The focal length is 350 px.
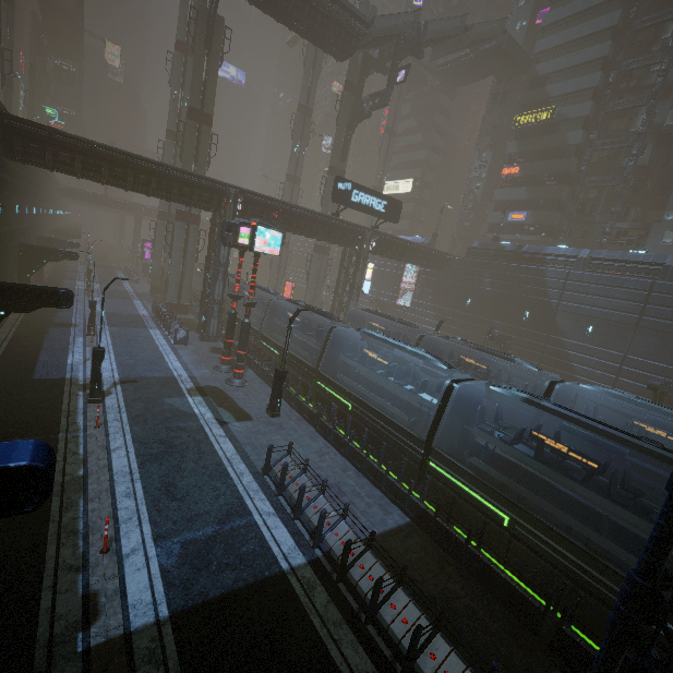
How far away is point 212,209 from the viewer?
25.8 metres

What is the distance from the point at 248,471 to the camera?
12977 mm

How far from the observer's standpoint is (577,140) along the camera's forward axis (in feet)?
132

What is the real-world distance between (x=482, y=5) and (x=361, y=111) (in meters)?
43.3

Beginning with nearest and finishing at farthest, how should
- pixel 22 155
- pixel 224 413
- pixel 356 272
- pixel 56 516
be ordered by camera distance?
pixel 56 516 → pixel 224 413 → pixel 22 155 → pixel 356 272

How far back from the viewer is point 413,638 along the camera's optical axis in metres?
7.08

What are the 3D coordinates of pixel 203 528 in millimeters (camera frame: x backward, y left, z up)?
(-10005, 3830, -5513)

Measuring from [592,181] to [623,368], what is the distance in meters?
25.9

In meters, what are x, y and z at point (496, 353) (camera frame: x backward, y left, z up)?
(-19.66, -9.00, -0.97)

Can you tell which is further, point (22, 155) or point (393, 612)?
point (22, 155)

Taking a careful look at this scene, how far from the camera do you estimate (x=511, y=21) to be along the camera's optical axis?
48.8 m

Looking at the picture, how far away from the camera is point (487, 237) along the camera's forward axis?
159 ft

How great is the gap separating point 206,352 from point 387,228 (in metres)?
51.5

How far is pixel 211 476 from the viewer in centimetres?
1230

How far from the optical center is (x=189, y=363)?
74.4 feet

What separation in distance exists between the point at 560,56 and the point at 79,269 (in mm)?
69411

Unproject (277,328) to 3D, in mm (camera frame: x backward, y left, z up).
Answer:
(-26961, 4569, 600)

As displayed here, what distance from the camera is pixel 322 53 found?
154 ft

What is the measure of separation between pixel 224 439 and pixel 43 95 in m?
102

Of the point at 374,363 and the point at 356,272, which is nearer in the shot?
the point at 374,363

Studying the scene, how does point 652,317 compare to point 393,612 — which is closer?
point 393,612

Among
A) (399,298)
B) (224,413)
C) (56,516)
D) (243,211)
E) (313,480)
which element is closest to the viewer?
(56,516)

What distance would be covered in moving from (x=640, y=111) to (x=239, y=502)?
54038 mm
